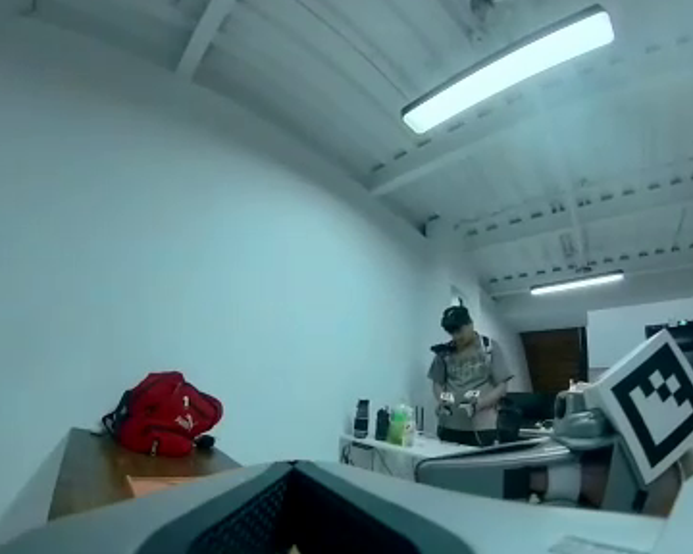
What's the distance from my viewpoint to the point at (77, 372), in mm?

772 mm

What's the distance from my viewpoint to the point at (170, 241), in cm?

119.4 cm

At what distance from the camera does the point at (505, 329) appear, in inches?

194.1 in

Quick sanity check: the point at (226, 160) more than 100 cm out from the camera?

Yes

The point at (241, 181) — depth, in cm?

157.4 cm

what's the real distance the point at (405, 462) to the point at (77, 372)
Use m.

2.018 m

